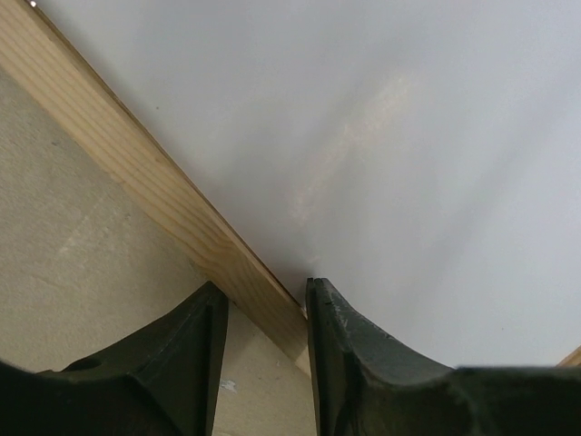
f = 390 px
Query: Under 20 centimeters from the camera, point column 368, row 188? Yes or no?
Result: Yes
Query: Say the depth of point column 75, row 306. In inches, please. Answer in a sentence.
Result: From the lens, point column 75, row 306 is about 5.4 inches away.
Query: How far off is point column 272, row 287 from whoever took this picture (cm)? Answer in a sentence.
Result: From the lens, point column 272, row 287 is about 14.4 centimeters away.
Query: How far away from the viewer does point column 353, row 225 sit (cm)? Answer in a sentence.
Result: The distance from the camera to point column 353, row 225 is 15.4 centimeters.
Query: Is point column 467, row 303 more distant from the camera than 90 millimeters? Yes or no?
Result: Yes
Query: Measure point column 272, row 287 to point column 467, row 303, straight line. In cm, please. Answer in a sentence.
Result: The direct distance between point column 272, row 287 and point column 467, row 303 works out to 9.7 centimeters.
